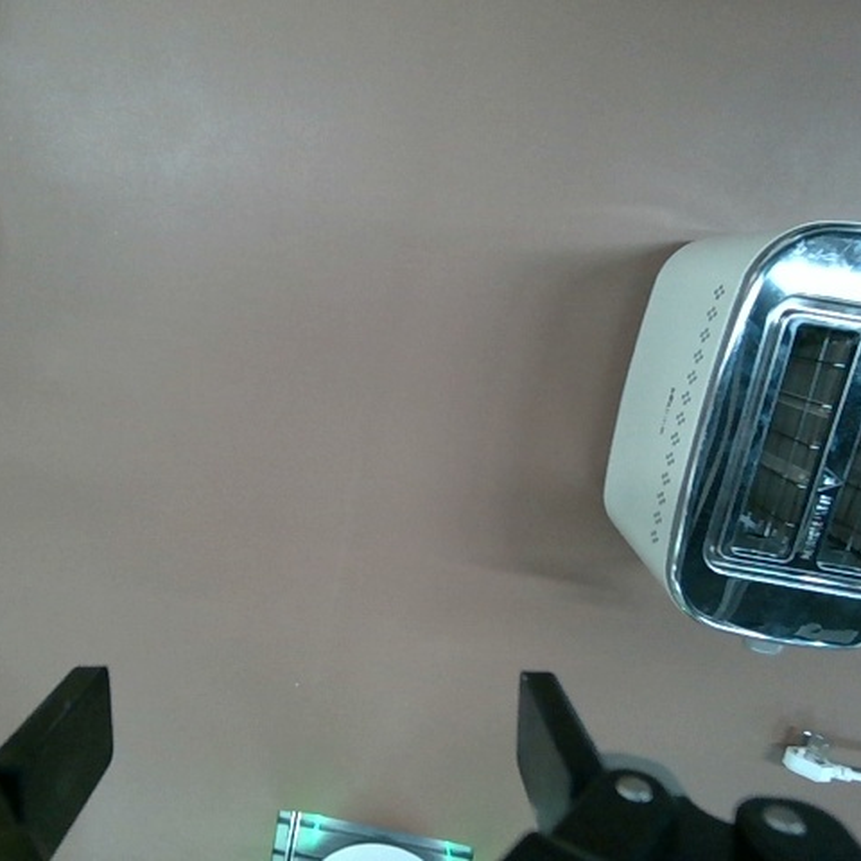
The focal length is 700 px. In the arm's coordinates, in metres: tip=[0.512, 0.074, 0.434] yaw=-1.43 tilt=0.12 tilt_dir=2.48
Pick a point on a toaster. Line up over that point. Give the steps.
Toaster: at (770, 467)
Spot straight below the gripper: (392, 403)
Offset right in the picture: about 0.241 m
Offset up in the picture: about -0.016 m
Picture right, in the arm's axes = (cos(yaw), sin(yaw)) = (cos(-1.43), sin(-1.43)) = (0.140, -0.990)
Picture up, in the arm's axes = (-sin(yaw), cos(yaw)) = (0.990, 0.140)
Move = offset right * picture right + offset up * picture up = 0.241 * (0.140, -0.990) + (-0.016) * (0.990, 0.140) = (0.018, -0.241) m
Goal = tip + move = (0.512, 0.074) + (0.018, -0.241) = (0.530, -0.167) m
Length of the move = sqrt(0.018^2 + (-0.241)^2) = 0.242 m
Lined up before moving (within 0.02 m)? 0.242 >= 0.02, so no
